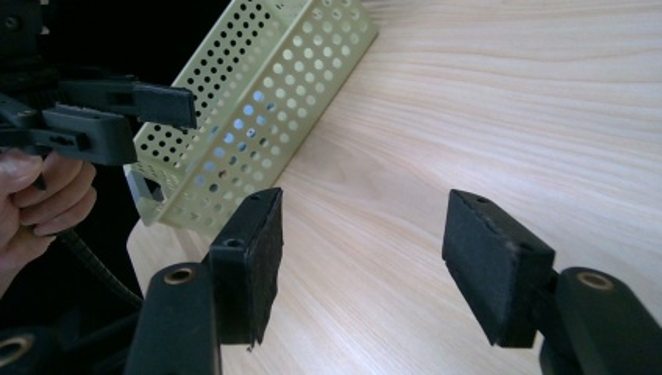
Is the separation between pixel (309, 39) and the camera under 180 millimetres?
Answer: Nope
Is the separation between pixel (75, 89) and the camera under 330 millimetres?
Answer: Yep
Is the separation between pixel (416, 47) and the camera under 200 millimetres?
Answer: Nope
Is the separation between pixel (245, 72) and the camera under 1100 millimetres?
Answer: Yep
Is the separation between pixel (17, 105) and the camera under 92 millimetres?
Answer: Nope
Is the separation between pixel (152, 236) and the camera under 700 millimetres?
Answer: Yep
